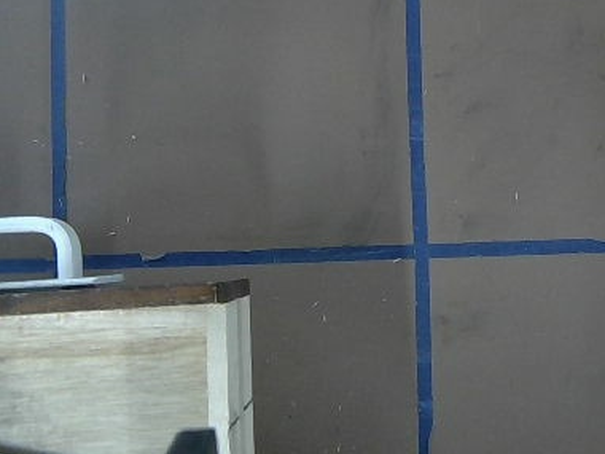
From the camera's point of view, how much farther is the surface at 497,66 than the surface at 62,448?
about 9.9 centimetres
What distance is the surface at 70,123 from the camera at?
about 52.2 centimetres
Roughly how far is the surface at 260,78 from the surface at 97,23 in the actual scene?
about 11.7 centimetres
